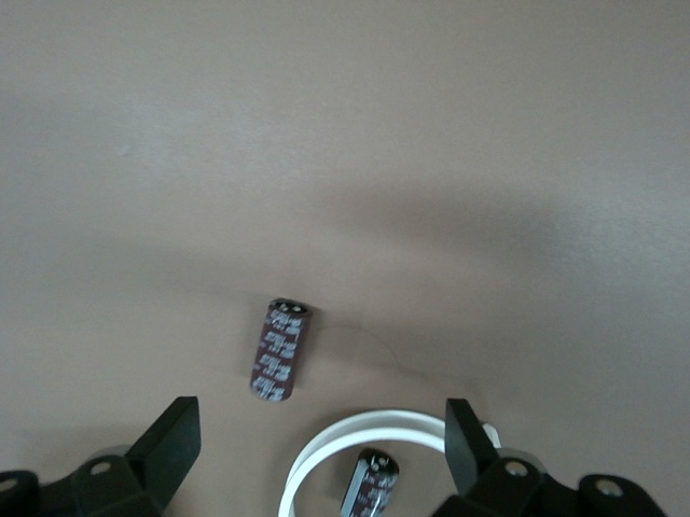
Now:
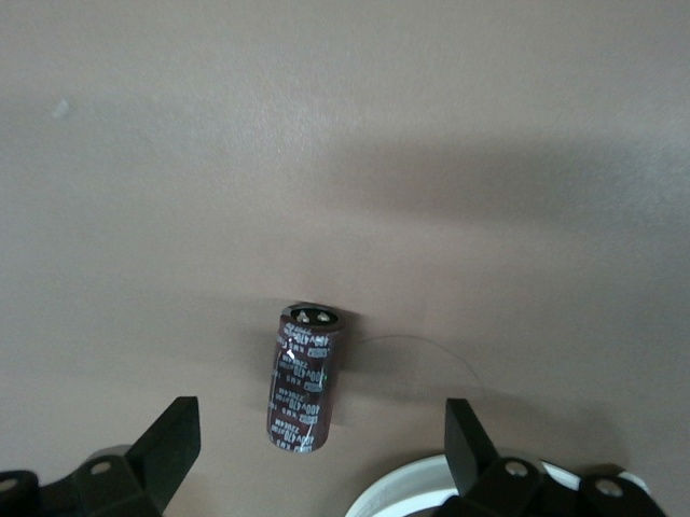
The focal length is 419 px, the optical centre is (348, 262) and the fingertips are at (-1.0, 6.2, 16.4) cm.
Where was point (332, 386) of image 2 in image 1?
[300, 355]
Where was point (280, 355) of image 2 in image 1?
[266, 332]
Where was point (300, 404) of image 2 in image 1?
[277, 365]
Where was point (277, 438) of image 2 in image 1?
[258, 390]
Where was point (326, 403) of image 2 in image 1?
[294, 366]
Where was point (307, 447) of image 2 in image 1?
[279, 396]
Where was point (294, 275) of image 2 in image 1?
[278, 279]
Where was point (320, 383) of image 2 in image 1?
[292, 352]
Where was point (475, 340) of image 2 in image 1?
[397, 332]
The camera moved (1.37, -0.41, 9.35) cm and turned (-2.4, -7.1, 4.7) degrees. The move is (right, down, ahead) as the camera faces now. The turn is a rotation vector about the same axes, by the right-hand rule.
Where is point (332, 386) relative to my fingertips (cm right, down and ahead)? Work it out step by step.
In image 1: (300, 355)
Lens distortion: small
With the camera's turn undone = (300, 355) rotated by (2.4, 7.1, -4.7) degrees = (359, 338)
Parallax in y = 338 − 386 = -48 px
Pixels from centre = 338 − 262 = 76 px
Depth = (focal length × move down − pixels from centre × move ahead) / parallax = (419 × (-0.41) − 76 × 9.35) / (-48) = (-171.79 − 710.6) / (-48) = -882.39 / (-48) = 18.4 cm
Right of the camera = (x − centre x) × depth / focal length = (332 − 348) × 18.4 / 419 = -0.7 cm
Down from the camera = (y − centre y) × depth / focal length = (386 − 262) × 18.4 / 419 = 5.4 cm
From the fingertips = (right, down, depth) − fingertips = (-0.7, 5.4, 18.4) − (-1.0, 6.2, 16.4) = (0.3, -0.8, 2.0) cm
If I closed now, would that point be between the fingertips? no
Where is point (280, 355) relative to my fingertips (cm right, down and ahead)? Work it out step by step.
In image 1: (266, 332)
Lens distortion: small
With the camera's turn undone = (266, 332) rotated by (2.4, 7.1, -4.7) degrees = (324, 317)
Parallax in x = 324 − 280 = 44 px
Pixels from centre = 324 − 348 = -24 px
Depth = (focal length × move right − pixels from centre × move ahead) / parallax = (419 × 1.37 − (-24) × 9.35) / 44 = (574.03 − (-224.4)) / 44 = 798.43 / 44 = 18.1 cm
Right of the camera = (x − centre x) × depth / focal length = (280 − 348) × 18.1 / 419 = -2.9 cm
Down from the camera = (y − centre y) × depth / focal length = (355 − 262) × 18.1 / 419 = 4.0 cm
From the fingertips = (right, down, depth) − fingertips = (-2.9, 4.0, 18.1) − (-1.0, 6.2, 16.4) = (-1.9, -2.2, 1.7) cm
If I closed now, would that point be between the fingertips? no
